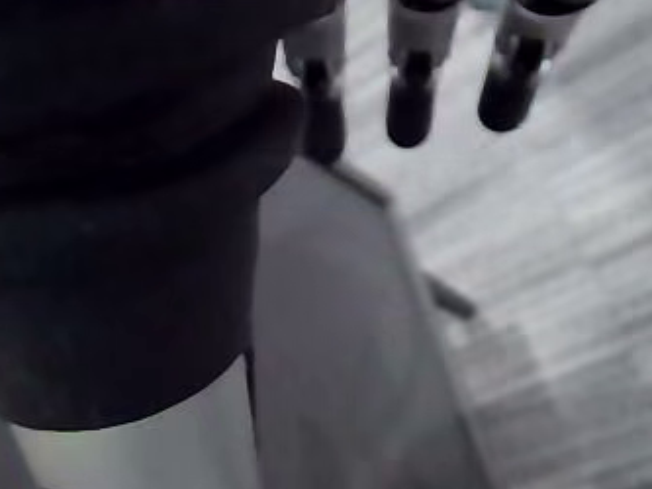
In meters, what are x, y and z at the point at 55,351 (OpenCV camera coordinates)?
(-0.027, 0.011, 0.063)

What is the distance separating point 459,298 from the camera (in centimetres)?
65.8

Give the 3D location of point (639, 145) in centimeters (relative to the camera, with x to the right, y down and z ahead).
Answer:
(31.6, -10.0, 57.2)

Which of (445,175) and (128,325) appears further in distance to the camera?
(445,175)

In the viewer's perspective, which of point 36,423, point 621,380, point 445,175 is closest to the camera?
point 36,423

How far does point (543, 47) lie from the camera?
0.125m

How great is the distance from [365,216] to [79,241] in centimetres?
37.7

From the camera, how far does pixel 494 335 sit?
62.4 cm

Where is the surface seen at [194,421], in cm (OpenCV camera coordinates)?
(-1.6, 2.1, 7.4)

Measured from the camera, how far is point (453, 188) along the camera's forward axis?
2.264 ft

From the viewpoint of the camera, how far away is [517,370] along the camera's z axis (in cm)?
60.2

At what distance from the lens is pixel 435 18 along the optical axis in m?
0.112

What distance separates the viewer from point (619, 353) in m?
0.548

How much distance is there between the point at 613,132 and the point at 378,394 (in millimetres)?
422

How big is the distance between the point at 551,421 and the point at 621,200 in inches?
9.00

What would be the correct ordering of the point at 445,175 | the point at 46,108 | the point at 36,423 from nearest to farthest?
the point at 46,108
the point at 36,423
the point at 445,175

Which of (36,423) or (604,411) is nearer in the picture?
(36,423)

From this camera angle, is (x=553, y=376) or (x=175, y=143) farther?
(x=553, y=376)

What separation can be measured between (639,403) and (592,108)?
301 millimetres

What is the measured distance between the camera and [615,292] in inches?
22.00

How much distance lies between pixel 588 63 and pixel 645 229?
0.650 feet

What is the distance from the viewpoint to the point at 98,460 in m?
0.071

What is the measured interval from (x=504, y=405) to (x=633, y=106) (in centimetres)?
33.5
